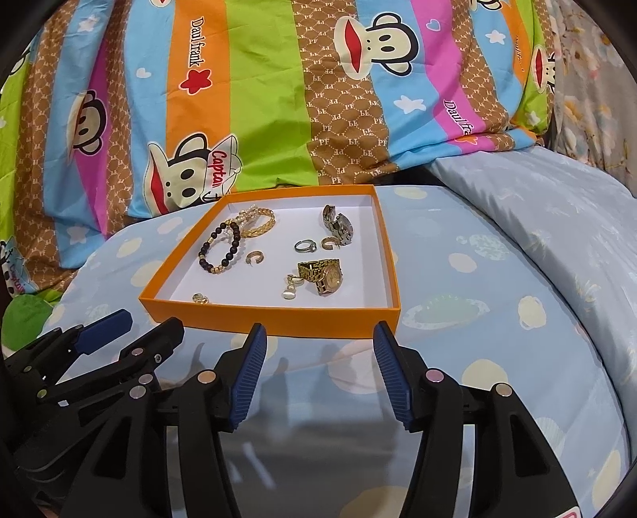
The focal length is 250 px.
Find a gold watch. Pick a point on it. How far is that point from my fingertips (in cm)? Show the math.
Where the fingertips would meet: at (321, 336), depth ≈ 12.9 cm
Gold watch: at (326, 274), depth ≈ 19.9 cm
Forward = object depth - fingertip depth = 19.9 - 12.9 = 7.0 cm
Right of the fingertips ≈ 0.4 cm
Down from the fingertips ≈ -3.1 cm
Total distance = sqrt(forward^2 + right^2 + down^2) = sqrt(7.0^2 + 0.4^2 + (-3.1)^2) = 7.7 cm
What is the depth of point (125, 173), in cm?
40.0
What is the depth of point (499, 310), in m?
0.163
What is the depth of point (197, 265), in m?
0.247
